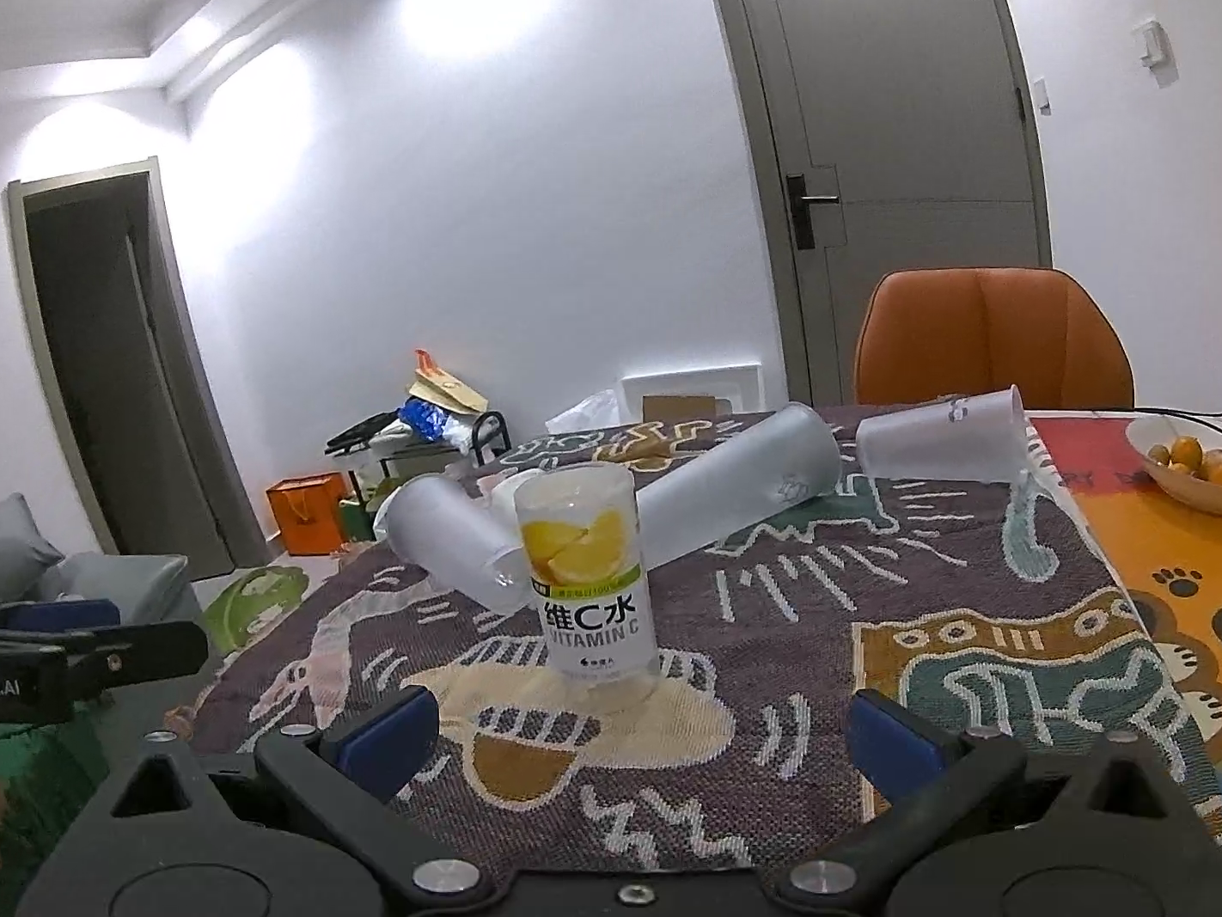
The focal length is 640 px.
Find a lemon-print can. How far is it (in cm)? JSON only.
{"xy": [577, 516], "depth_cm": 29.6}
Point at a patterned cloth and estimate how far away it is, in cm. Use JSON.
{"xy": [963, 601], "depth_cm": 36.1}
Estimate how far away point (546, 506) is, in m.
0.30
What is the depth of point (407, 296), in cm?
207.4
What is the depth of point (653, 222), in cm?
176.3
